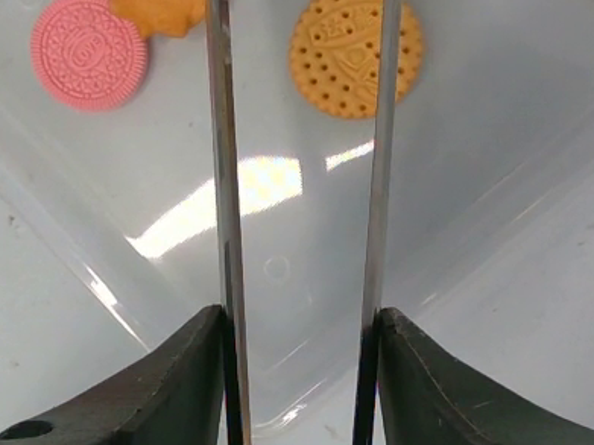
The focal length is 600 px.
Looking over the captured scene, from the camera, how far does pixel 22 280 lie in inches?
9.95

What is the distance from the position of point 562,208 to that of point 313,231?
9.7 cm

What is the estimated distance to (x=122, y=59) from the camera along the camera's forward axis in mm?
227

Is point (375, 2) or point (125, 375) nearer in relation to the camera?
point (125, 375)

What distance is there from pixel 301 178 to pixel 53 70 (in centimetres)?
10.3

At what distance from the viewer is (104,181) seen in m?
0.24

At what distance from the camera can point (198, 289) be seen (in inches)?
9.67

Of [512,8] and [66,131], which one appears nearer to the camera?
[512,8]

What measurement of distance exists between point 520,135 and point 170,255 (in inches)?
5.72

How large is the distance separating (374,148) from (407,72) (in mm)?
31

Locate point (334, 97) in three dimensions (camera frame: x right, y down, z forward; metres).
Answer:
(0.014, -0.045, 0.217)

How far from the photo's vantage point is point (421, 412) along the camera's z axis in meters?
0.09

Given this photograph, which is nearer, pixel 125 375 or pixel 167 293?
pixel 125 375

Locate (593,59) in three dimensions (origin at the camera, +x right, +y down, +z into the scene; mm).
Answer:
(109, -60, 218)

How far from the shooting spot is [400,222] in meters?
0.23

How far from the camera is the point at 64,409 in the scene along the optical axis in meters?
0.09

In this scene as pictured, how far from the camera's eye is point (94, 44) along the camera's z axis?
0.744 ft

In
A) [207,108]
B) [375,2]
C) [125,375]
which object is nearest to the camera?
[125,375]

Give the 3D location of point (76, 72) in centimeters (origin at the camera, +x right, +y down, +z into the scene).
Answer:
(-8.4, -5.7, 22.9)

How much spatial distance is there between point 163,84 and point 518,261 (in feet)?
0.51

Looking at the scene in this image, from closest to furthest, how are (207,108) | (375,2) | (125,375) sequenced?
(125,375) → (375,2) → (207,108)

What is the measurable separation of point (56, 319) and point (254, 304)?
87 mm

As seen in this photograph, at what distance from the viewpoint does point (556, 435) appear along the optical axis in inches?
2.75
